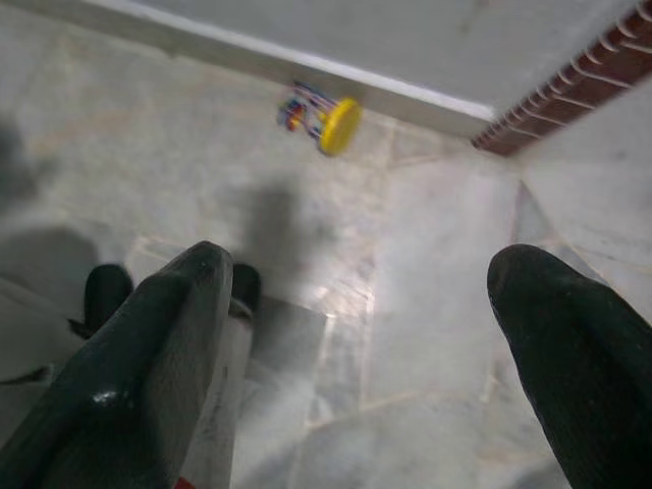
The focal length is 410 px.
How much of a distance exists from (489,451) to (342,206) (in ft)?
1.424

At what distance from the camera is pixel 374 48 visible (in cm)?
50.0

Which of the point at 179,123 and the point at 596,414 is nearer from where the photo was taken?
the point at 596,414

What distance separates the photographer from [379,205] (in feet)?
2.104

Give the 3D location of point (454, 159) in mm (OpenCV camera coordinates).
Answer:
(202, -125, 648)

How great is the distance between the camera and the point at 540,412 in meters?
0.080

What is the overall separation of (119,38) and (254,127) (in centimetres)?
26.0

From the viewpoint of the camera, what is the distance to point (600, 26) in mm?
358

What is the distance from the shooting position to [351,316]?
63.1 cm

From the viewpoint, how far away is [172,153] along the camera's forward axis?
642 millimetres

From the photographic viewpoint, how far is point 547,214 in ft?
2.123

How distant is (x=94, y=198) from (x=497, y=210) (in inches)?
24.67

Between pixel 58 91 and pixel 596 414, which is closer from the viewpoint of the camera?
pixel 596 414

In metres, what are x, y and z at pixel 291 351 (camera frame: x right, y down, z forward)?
(-0.051, 0.171, 0.626)

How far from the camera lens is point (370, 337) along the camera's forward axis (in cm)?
63.0

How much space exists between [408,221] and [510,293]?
21.91 inches

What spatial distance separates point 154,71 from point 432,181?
0.471 meters

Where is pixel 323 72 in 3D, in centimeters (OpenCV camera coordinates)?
(-0.3, -23.0, 57.2)

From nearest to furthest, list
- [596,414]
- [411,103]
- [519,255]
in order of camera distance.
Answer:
[596,414] < [519,255] < [411,103]

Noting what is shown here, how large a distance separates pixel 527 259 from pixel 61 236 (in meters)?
0.704

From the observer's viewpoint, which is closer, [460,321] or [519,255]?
[519,255]

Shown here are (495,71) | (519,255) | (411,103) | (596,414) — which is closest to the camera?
(596,414)

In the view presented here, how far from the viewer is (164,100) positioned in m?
0.648
